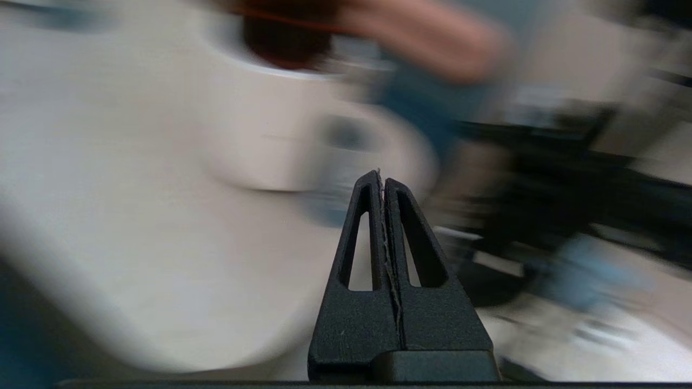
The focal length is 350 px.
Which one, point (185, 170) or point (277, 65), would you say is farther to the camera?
point (185, 170)

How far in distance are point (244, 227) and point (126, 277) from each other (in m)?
0.17

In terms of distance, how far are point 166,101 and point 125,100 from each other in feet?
0.23

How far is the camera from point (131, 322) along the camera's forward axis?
17.29 inches

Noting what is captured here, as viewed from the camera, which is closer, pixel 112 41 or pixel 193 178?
pixel 193 178

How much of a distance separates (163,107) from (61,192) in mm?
245

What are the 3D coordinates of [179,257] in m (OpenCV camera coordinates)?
(-0.242, 0.087, 0.508)

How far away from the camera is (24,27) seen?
758mm

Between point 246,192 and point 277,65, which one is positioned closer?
point 277,65

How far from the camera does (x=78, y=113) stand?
635mm

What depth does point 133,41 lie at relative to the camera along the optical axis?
81.1 centimetres

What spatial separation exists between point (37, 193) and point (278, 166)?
1.185 feet

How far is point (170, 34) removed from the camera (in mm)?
866

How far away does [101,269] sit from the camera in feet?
1.55

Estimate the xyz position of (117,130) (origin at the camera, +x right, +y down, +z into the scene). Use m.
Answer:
(-0.413, -0.120, 0.629)

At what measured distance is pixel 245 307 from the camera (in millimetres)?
485

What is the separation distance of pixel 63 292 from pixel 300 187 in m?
0.36

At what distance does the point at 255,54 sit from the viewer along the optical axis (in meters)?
0.43

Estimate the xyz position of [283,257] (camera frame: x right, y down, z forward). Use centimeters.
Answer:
(-9.8, 9.4, 54.5)

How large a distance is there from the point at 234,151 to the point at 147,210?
0.536 ft

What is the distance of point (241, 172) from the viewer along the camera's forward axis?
22.56 inches

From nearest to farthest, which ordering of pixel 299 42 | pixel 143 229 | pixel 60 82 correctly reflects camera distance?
pixel 299 42 < pixel 143 229 < pixel 60 82

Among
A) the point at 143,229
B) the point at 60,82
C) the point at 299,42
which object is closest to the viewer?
the point at 299,42
